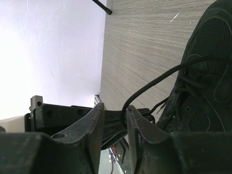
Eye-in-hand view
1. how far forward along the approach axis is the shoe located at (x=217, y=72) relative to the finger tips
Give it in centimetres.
Something like 2.4 centimetres.
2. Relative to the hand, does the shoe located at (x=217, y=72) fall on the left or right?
Right, no doubt.
